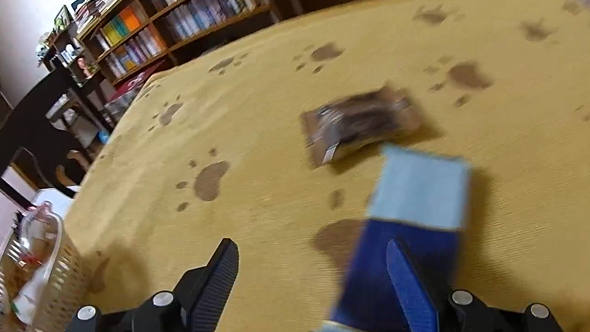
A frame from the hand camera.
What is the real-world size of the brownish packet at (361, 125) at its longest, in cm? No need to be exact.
9
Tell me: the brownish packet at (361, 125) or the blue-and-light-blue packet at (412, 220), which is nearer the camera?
blue-and-light-blue packet
